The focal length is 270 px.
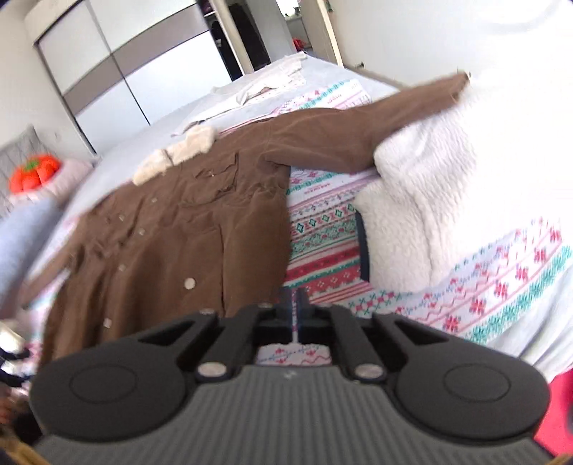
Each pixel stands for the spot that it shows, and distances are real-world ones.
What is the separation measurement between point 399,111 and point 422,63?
4.033ft

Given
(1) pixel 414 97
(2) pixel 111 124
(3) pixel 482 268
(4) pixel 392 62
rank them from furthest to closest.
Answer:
(2) pixel 111 124
(4) pixel 392 62
(1) pixel 414 97
(3) pixel 482 268

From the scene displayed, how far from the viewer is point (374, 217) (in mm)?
210

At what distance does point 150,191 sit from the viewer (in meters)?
0.564

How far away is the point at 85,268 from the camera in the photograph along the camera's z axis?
0.436 metres

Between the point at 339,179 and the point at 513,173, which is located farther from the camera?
the point at 339,179

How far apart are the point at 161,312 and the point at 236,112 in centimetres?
74.8

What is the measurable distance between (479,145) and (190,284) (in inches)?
12.99

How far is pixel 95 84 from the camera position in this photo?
5.424ft

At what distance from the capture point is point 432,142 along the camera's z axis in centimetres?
22.5

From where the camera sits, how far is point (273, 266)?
0.926ft

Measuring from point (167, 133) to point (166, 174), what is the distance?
561 mm

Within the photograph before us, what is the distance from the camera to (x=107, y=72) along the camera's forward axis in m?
1.625

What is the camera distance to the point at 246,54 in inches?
81.56

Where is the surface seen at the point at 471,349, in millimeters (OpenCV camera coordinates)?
(50, 33, 56)

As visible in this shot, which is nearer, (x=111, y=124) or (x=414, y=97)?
(x=414, y=97)

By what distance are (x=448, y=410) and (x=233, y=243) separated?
28.9cm

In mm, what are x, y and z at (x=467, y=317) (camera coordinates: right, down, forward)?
(146, 70, 175)

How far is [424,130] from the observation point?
247mm

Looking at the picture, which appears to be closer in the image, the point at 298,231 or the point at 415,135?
the point at 415,135

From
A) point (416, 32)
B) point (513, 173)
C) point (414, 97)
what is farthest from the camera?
point (416, 32)

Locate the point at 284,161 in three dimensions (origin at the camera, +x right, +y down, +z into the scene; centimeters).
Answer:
(-0.8, -11.3, 41.3)

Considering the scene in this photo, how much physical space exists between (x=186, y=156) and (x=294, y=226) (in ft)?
1.294
